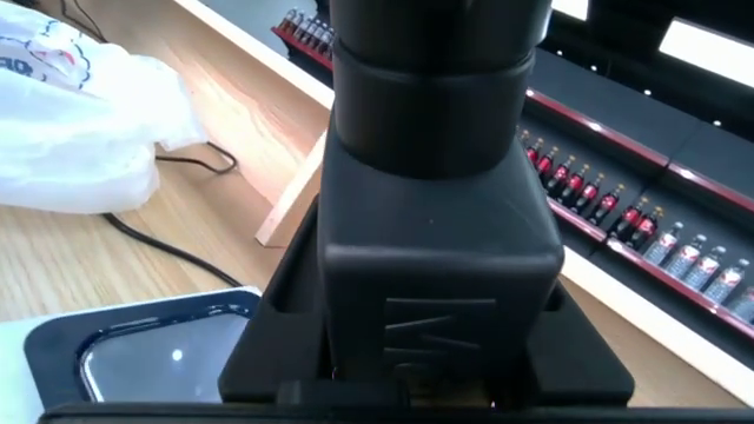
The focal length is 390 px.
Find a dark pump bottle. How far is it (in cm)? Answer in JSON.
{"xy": [608, 201], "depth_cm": 156.9}
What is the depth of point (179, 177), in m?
0.419
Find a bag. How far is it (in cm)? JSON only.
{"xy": [77, 141], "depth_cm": 22.0}
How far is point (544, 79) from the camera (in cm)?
184.7
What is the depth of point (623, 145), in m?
1.532
